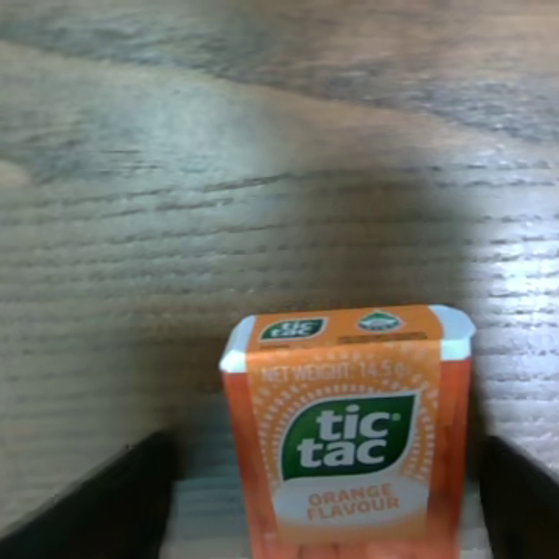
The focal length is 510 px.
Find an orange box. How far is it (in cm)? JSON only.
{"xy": [347, 379], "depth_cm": 7.7}
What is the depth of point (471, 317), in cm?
9.0
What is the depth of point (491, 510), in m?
0.074
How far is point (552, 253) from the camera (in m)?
0.086
